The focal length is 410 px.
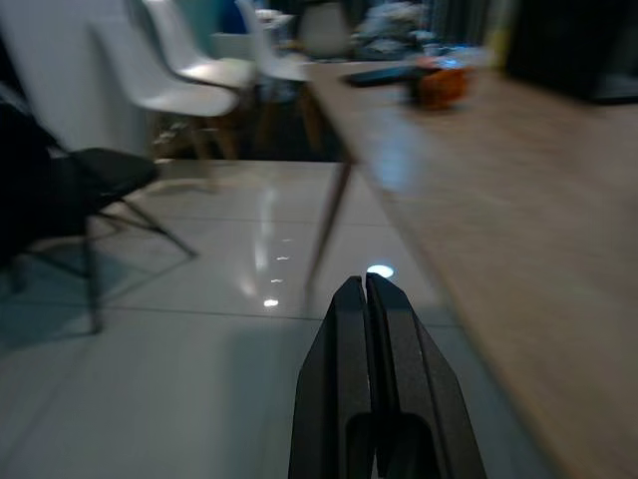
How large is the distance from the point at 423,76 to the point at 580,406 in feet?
1.674

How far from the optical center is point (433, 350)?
0.261ft

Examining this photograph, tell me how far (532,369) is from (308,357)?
0.187m

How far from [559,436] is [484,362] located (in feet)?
0.164

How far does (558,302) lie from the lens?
260 mm

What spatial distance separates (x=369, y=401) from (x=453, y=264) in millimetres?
244

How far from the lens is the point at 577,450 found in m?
0.183

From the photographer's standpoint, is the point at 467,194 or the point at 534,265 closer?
the point at 534,265

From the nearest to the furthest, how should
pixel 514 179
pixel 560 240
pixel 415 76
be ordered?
pixel 560 240, pixel 514 179, pixel 415 76

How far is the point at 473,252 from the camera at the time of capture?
308mm

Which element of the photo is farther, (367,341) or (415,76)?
(415,76)

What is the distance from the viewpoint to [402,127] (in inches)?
21.87

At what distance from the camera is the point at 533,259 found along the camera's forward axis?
298mm

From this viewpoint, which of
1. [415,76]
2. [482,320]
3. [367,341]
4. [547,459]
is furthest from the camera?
[415,76]

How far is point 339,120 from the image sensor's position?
59.6 centimetres

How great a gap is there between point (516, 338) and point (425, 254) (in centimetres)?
9.1

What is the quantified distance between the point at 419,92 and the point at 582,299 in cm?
43.9

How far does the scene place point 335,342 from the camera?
77 millimetres

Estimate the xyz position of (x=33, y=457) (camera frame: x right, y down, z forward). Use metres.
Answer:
(-0.564, 0.438, 0.821)

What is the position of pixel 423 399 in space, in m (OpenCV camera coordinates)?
(0.017, 0.027, 0.069)

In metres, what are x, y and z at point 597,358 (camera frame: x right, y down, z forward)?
(0.151, 0.066, 0.223)

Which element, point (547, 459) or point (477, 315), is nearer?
point (547, 459)

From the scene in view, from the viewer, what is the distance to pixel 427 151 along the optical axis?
0.479 meters
